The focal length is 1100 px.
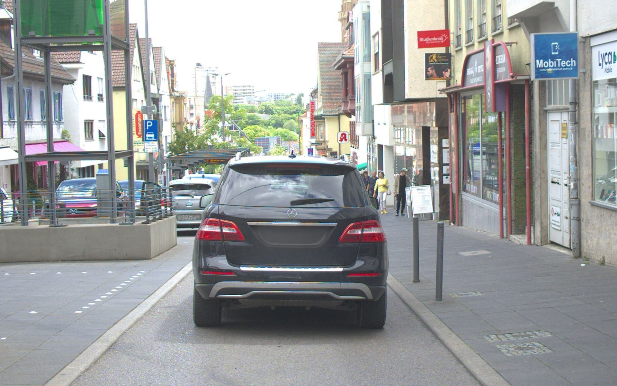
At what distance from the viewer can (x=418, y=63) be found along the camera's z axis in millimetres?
32715

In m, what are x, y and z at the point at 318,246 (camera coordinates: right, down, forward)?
(0.12, 0.53, 10.25)

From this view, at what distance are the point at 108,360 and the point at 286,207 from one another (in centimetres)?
215

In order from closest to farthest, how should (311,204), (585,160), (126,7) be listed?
1. (311,204)
2. (585,160)
3. (126,7)

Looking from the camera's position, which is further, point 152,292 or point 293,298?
point 152,292

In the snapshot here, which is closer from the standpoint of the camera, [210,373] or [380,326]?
[210,373]

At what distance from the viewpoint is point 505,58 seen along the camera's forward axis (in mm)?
21731

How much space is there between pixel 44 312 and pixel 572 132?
32.7 ft

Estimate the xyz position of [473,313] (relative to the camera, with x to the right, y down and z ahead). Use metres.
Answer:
(1.83, 1.35, 12.03)

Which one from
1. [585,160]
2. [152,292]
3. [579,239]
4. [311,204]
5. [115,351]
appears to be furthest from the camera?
[579,239]

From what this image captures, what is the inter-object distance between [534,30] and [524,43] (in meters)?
2.01

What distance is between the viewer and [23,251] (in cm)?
1982

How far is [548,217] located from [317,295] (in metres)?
10.6

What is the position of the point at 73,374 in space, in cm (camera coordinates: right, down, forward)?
(-178, 140, 839)

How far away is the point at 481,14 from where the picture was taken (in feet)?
87.1

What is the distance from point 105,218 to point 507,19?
31.6ft

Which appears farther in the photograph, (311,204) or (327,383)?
(311,204)

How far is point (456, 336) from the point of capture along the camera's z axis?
10617 mm

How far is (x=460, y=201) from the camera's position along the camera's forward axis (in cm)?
2962

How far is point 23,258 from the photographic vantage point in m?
19.8

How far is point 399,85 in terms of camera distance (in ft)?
121

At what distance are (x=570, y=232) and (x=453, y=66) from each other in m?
10.9

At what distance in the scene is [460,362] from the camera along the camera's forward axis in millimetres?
9339
